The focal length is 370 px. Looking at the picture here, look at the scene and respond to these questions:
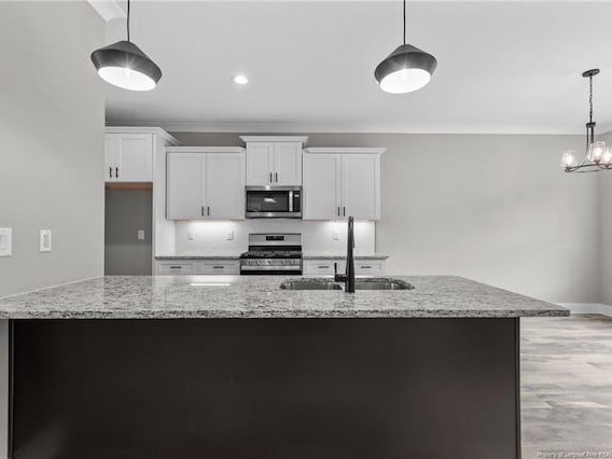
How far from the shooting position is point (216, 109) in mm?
4257

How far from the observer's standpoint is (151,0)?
2.30m

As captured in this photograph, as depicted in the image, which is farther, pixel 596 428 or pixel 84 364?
pixel 596 428

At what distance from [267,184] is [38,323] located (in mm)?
3180

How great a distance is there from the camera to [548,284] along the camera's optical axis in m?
5.01

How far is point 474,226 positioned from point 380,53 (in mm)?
3007

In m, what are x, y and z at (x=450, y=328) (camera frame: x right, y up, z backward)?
(0.59, -0.40, -1.51)

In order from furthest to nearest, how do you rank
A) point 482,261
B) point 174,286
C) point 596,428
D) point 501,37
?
point 482,261 > point 501,37 > point 596,428 > point 174,286

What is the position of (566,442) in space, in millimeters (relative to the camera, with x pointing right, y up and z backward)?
(1461, -1194, -2065)

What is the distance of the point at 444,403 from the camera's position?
150cm

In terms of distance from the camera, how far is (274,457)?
4.95 ft

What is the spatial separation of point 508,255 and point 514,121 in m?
1.77

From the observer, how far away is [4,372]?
1.47 metres

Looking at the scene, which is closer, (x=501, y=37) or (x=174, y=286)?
(x=174, y=286)

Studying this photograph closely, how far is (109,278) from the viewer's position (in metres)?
2.13

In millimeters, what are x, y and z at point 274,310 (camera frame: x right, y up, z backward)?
(-109, -280, -1272)

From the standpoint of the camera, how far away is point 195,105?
13.5 feet

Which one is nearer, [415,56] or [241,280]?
[415,56]

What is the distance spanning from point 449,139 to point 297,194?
2.26 meters

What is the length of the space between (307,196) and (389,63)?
9.92 feet

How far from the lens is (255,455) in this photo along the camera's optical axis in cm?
151

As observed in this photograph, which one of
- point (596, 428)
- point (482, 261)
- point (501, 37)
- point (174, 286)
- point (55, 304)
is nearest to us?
point (55, 304)

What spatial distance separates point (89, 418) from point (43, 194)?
3.27 feet
